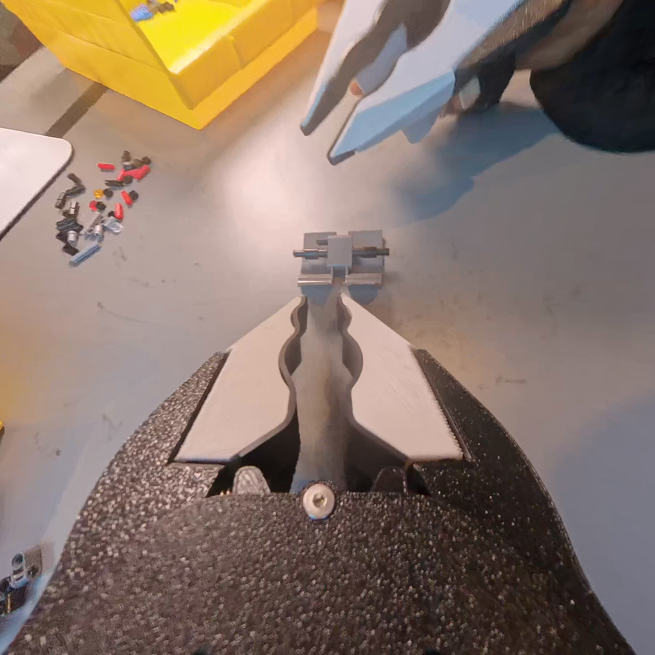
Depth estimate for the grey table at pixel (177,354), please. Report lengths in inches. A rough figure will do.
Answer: 7 inches
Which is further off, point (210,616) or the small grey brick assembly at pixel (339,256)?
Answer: the small grey brick assembly at pixel (339,256)
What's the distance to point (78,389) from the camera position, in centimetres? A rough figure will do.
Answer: 18 centimetres
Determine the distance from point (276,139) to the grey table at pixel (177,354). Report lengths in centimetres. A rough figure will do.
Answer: 20 centimetres
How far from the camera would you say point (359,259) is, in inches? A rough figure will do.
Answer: 7 inches
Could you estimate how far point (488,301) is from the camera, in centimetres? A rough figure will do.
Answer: 17 centimetres
